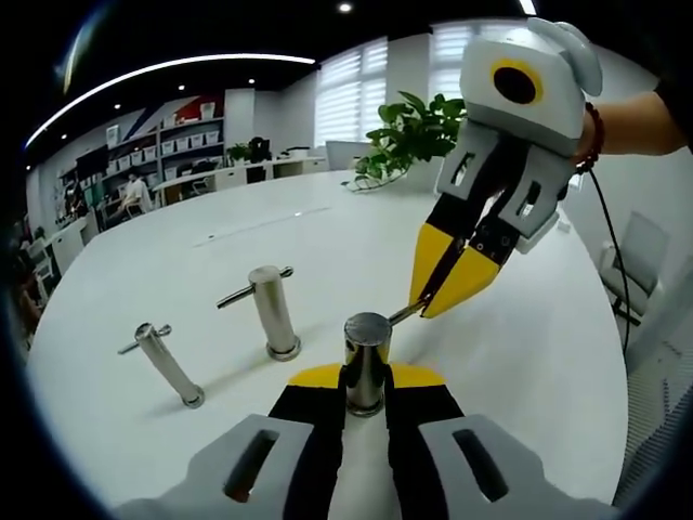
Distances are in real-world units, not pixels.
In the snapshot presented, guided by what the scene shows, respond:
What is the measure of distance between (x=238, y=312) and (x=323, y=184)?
695mm

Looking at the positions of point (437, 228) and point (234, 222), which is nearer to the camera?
point (437, 228)

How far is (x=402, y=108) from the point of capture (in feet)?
2.068

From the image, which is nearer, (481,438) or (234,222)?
(481,438)

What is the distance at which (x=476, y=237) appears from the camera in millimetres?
109

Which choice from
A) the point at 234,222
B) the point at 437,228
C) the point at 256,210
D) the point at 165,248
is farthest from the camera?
the point at 256,210

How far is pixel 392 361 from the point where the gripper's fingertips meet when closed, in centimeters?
4.1

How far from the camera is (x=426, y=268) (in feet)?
0.402

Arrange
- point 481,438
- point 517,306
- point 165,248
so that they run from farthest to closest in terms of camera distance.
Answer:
1. point 165,248
2. point 517,306
3. point 481,438

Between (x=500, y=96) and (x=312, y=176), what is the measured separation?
106.4cm

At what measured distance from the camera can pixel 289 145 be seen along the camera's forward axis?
14.899 ft

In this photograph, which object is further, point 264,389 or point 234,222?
point 234,222

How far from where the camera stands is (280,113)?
14.795 feet

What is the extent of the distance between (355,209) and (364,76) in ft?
11.508

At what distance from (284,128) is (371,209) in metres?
5.401

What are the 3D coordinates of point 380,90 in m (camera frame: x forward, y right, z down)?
(2.567, 0.275, -2.452)

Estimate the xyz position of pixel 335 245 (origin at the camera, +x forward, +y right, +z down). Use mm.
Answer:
(318, -36, -26)

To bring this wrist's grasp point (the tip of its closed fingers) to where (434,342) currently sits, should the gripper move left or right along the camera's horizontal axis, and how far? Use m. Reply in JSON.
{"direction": "right", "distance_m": 0.054}

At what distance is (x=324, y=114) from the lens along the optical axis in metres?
3.521

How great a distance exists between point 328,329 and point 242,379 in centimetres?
7.9

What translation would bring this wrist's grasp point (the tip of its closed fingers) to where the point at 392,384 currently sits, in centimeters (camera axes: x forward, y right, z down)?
(-3.2, 0.9, -1.0)

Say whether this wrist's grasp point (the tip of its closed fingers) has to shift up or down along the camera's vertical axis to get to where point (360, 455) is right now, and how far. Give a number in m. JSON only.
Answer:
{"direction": "down", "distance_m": 0.043}

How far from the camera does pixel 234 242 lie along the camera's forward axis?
324 millimetres

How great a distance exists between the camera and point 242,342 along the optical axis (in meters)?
0.156

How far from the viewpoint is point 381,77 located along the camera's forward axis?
2.470 meters

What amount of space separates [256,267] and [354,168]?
1.497 metres

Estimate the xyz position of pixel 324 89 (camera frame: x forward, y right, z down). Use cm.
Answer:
(333.6, -68.7, -324.9)
